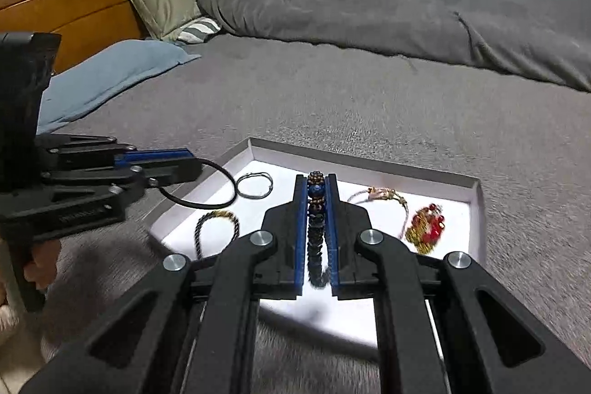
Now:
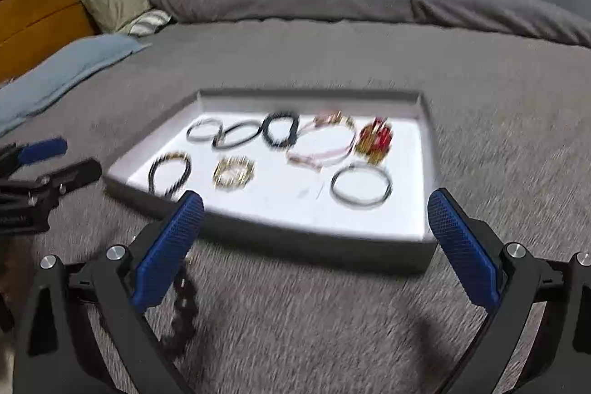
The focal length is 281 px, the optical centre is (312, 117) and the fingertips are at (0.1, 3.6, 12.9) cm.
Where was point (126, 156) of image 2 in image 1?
[171, 210]
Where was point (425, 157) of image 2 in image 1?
[472, 248]
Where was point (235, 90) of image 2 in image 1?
[288, 145]
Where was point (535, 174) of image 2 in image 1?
[566, 277]
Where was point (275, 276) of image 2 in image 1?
[318, 362]
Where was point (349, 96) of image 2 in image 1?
[404, 169]
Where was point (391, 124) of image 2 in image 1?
[444, 205]
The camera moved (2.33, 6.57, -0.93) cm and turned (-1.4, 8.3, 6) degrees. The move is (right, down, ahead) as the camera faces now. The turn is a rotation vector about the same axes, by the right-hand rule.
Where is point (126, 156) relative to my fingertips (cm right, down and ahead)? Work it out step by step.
Same point in image 1: (171, 210)
Lens distortion: too large to triangulate
Depth by eye ≈ 24.7 cm
Right of the camera ≈ -19.7 cm
Down from the camera ≈ 4.2 cm
From the fingertips = (right, down, depth) − fingertips = (-19.7, 4.2, 24.7) − (0.1, 3.6, 12.9) = (-19.8, 0.6, 11.8) cm
Between the fingers? no
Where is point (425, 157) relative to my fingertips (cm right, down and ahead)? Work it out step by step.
Same point in image 1: (472, 248)
Lens distortion: too large to triangulate
Depth by eye ≈ 22.6 cm
Right of the camera ≈ 9.7 cm
Down from the camera ≈ 3.5 cm
From the fingertips = (right, down, depth) − fingertips = (9.7, 3.5, 22.6) − (0.1, 3.6, 12.9) = (9.6, -0.1, 9.7) cm
Between the fingers? no
